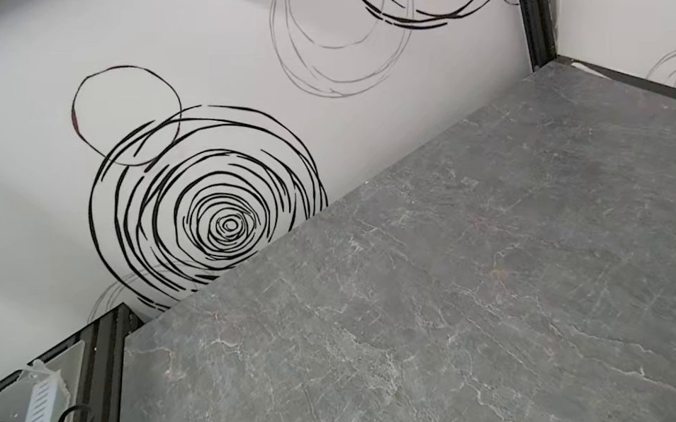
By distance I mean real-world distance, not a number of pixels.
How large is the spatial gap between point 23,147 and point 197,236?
22.5 centimetres

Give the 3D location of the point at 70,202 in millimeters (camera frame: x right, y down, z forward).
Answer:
(-335, -8, 633)

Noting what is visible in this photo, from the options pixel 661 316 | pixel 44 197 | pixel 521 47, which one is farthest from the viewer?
pixel 521 47

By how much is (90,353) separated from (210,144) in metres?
0.303

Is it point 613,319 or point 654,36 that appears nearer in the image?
point 613,319

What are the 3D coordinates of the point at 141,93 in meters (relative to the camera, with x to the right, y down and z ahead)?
(-0.237, -0.133, 0.608)

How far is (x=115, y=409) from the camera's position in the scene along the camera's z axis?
54.7 centimetres

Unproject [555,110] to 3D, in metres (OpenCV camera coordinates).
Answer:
(0.282, -0.121, 0.596)

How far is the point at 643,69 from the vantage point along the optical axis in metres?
0.591

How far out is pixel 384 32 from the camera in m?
0.664

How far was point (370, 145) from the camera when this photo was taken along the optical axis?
2.380 feet

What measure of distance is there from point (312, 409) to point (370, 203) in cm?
27.1

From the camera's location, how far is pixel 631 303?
0.363m

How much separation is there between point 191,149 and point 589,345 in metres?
0.519

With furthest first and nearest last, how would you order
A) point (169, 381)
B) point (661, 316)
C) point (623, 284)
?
point (169, 381)
point (623, 284)
point (661, 316)

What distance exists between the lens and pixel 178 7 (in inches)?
22.91

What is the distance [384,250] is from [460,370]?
18.3 cm

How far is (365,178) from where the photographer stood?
0.744 m

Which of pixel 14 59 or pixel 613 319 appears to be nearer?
pixel 613 319

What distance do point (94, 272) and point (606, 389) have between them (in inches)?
25.00

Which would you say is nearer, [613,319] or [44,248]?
[613,319]

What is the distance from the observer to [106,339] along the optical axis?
65.4 cm

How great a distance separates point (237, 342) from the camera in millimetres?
541
